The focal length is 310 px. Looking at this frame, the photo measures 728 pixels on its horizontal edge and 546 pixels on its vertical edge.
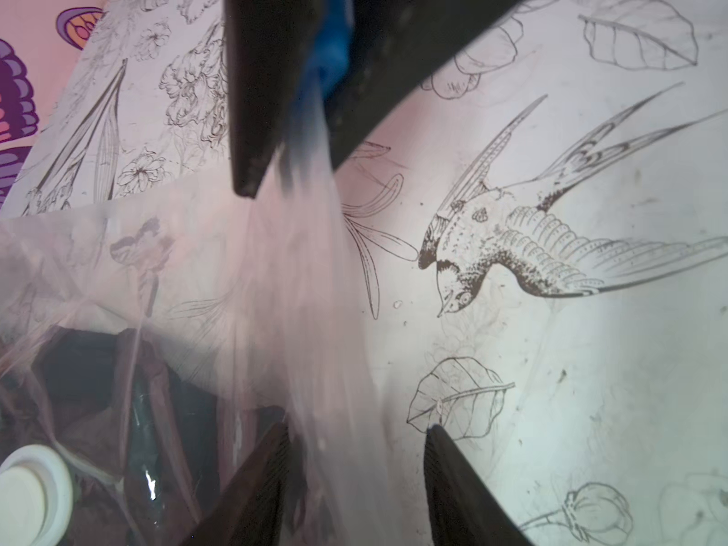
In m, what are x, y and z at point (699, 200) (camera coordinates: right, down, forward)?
(0.144, -0.029, 0.132)

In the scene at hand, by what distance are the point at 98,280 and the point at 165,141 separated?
128 mm

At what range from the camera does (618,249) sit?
13.8cm

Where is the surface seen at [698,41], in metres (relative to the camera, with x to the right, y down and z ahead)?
(0.163, -0.106, 0.149)

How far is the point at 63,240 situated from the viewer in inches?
11.52

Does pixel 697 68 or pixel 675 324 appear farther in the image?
pixel 697 68

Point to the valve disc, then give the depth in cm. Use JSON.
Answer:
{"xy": [27, 492], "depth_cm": 15.4}

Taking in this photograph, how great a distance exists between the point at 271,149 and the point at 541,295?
5.32 inches

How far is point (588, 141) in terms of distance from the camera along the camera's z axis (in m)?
0.154

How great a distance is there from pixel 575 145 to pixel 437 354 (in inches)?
4.78

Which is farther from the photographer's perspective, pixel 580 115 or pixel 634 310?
pixel 580 115

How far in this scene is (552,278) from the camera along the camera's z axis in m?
0.144

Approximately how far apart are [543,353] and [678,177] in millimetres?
95

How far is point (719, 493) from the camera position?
0.110m

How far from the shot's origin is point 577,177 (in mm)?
151

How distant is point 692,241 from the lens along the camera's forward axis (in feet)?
0.425

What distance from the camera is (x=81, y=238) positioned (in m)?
0.283

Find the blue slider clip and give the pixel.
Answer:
[324, 48]

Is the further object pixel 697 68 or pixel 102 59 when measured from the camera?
pixel 102 59
